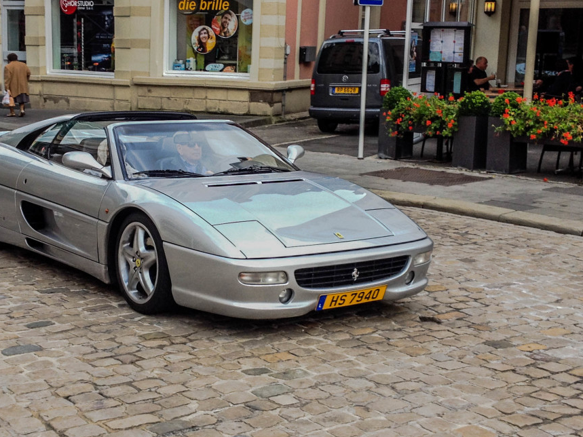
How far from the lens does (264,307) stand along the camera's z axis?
5.78 meters

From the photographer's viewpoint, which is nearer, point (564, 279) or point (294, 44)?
point (564, 279)

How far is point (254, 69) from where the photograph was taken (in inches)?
838

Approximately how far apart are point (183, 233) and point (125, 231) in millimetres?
660

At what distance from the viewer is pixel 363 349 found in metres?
5.85

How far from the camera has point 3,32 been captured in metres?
26.1

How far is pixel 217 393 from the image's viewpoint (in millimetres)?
5017

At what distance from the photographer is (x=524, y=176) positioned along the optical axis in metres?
13.4

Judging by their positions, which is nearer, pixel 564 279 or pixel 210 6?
pixel 564 279

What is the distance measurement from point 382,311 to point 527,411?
1.89 m

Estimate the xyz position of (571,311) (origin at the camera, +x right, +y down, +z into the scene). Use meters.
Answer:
(2.04, 0.67, 6.97)

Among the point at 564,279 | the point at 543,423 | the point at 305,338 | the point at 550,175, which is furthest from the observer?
the point at 550,175

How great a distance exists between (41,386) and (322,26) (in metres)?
18.8

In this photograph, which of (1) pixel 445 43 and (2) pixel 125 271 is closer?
(2) pixel 125 271

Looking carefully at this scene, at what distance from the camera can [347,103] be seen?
19.0 metres

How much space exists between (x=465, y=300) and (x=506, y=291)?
0.50 metres

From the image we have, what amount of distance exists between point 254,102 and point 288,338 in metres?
15.7

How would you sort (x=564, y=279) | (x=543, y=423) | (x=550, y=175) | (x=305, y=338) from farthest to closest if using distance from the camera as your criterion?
(x=550, y=175) → (x=564, y=279) → (x=305, y=338) → (x=543, y=423)

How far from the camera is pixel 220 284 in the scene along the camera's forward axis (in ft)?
19.0

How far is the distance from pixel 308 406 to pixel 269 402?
0.21 m

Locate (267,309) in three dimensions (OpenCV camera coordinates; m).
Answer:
(-0.15, 0.56, 5.78)

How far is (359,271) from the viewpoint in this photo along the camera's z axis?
6.11m

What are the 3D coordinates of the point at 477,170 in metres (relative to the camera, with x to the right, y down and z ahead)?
(2.71, -0.70, 13.81)
